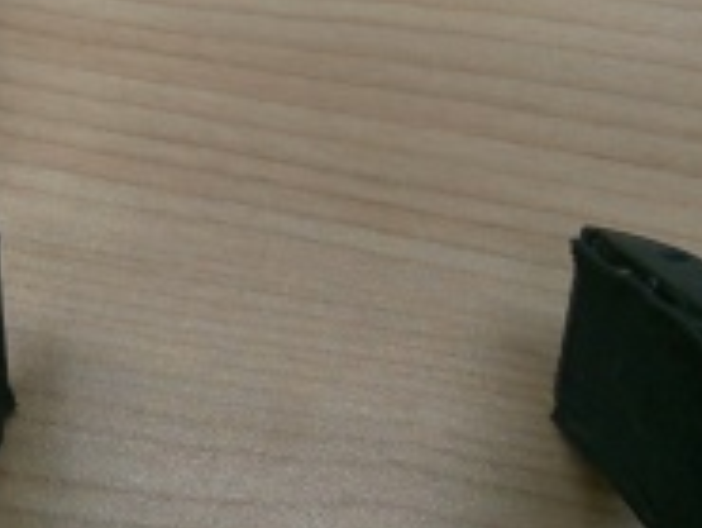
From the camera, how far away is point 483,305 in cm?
11.5

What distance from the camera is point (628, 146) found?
0.129 m

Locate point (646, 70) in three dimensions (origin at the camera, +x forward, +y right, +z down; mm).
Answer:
(136, 45, -30)

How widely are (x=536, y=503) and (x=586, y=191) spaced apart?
1.77 inches

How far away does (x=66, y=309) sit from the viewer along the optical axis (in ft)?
0.349

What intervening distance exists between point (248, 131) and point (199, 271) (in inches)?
0.95

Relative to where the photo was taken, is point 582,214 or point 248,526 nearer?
point 248,526

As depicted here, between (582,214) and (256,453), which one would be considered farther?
(582,214)

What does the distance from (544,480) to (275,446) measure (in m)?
0.033

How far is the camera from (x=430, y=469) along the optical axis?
0.342 feet

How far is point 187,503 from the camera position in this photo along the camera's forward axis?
9.8 centimetres

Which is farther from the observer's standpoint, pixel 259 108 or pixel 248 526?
pixel 259 108

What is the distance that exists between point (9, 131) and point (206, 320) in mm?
43

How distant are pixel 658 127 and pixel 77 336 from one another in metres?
0.090

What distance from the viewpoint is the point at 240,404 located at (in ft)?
0.342

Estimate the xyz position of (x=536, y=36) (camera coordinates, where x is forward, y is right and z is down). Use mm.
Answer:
(137, 29, -37)

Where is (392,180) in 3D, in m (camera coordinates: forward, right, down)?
(0.121, 0.005, -0.012)

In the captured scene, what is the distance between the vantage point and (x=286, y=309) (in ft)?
0.363

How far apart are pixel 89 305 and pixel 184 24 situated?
5.1 centimetres

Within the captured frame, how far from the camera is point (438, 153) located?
0.124 m

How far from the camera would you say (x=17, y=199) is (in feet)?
0.369
